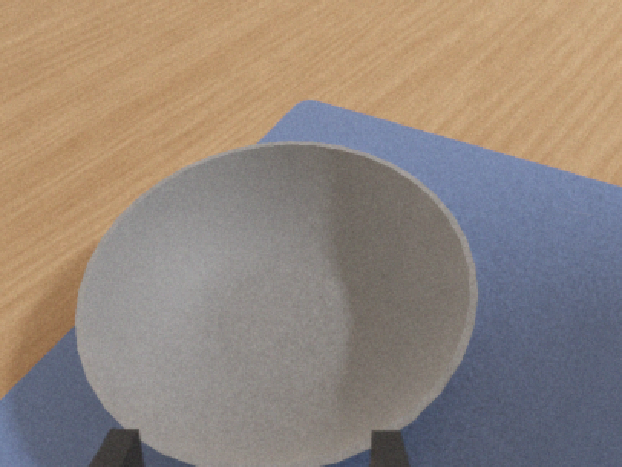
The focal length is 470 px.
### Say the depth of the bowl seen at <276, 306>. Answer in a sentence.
The depth is 23.8 cm.

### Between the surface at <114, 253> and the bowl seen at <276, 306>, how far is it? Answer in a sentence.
That's roughly 8.3 cm.

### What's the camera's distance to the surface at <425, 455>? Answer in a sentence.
It's about 19.0 cm away.

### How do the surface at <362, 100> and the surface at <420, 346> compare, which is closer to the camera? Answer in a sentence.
The surface at <420, 346> is the nearer one.

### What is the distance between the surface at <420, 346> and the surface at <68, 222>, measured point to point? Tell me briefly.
Just about 23.1 cm.

